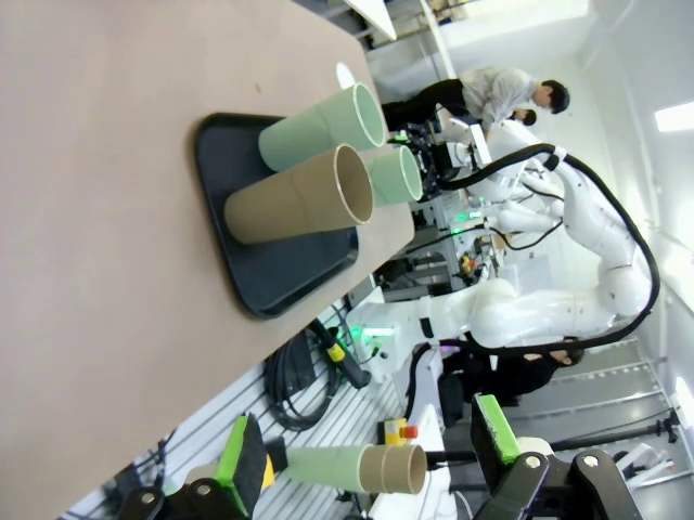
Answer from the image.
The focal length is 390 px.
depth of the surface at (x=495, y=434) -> 10.6 cm
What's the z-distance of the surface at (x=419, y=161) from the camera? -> 72.8 cm
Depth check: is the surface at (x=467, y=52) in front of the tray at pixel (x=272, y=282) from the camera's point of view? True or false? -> false
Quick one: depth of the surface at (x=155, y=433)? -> 30.9 cm
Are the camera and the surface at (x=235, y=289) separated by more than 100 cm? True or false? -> false
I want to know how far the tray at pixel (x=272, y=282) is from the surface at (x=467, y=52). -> 434.5 cm
